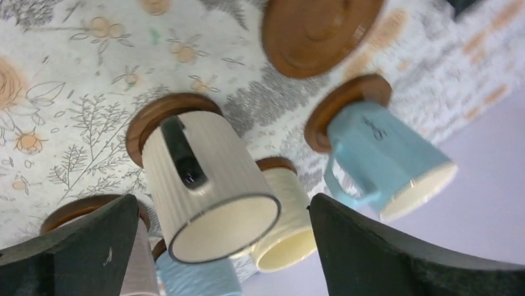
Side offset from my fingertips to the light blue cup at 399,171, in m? 0.154 m to the right
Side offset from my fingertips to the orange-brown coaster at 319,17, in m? 0.075 m to the right
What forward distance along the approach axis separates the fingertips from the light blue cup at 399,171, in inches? roughly 3.3 in
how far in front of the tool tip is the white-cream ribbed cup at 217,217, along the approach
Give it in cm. roughly 2.5 cm
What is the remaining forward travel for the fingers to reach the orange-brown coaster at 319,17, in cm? roughly 16.0 cm
